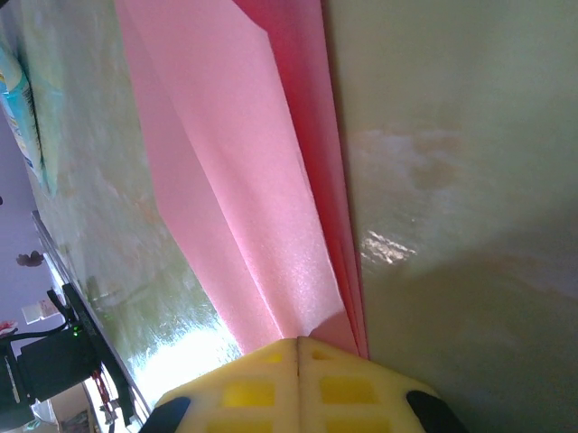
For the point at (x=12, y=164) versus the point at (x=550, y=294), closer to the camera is the point at (x=550, y=294).
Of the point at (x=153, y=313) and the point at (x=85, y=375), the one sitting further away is the point at (x=85, y=375).
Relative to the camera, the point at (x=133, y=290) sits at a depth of 21.8cm.
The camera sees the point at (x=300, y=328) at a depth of 9.0cm.
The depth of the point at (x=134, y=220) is 17.8cm.
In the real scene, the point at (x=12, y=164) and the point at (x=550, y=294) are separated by 68.8cm, point to point.
